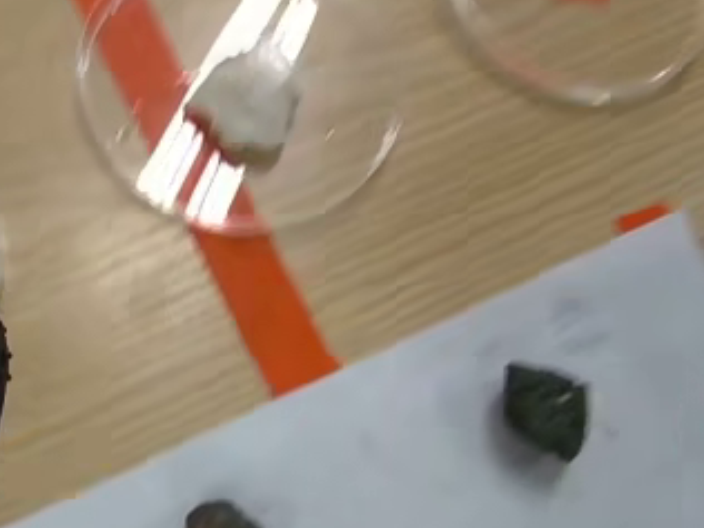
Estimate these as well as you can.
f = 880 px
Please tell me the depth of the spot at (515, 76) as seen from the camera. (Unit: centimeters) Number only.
27.8
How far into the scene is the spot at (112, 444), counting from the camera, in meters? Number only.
0.212
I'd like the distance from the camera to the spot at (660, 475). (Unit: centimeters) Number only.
24.3
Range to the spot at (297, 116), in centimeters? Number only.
25.6
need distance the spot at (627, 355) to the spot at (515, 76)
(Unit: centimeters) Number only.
9.0
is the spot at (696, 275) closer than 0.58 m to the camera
Yes.
